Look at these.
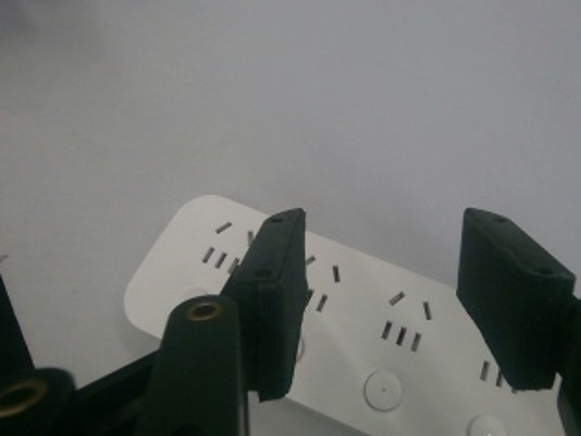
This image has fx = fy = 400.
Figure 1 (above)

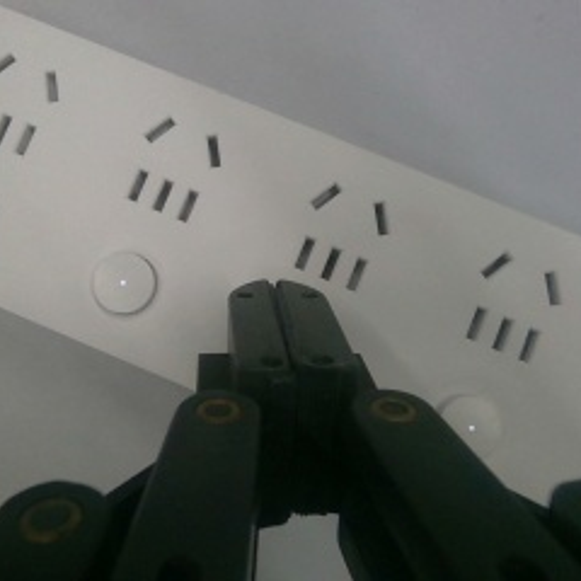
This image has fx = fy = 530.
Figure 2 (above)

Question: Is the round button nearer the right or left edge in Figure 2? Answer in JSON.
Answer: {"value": "left"}

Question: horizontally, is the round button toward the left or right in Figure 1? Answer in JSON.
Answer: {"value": "right"}

